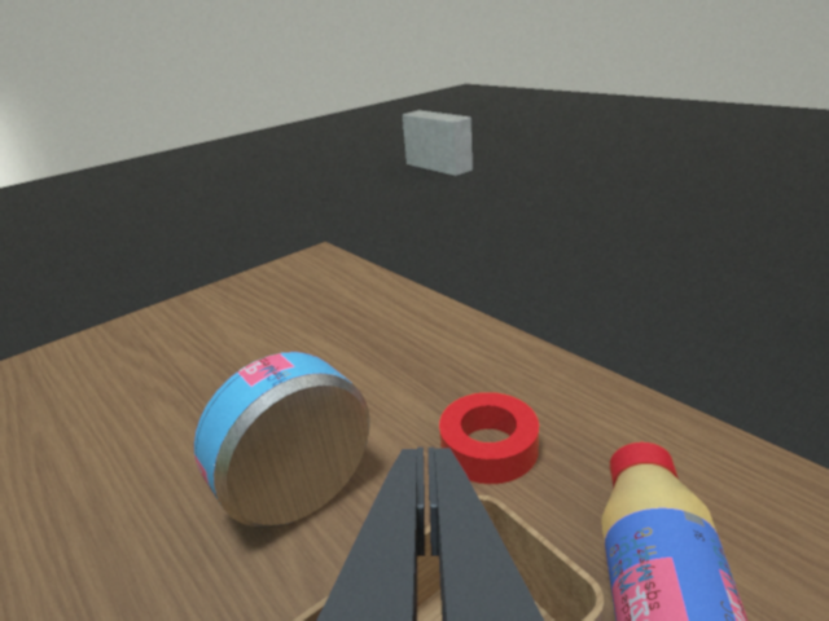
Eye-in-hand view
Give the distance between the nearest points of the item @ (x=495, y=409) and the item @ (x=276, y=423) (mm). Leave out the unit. 41
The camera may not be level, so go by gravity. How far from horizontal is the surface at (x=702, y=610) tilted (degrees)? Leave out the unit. 5
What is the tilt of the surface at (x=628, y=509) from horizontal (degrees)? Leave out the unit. 39
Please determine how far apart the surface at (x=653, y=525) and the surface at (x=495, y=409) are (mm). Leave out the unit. 124
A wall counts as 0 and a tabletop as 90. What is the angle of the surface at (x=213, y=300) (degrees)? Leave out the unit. 90
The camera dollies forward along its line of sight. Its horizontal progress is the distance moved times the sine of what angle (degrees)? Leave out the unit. 61
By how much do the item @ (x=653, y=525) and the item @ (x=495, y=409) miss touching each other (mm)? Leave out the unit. 41
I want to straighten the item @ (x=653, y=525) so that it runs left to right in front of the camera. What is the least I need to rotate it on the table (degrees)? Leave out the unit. 81
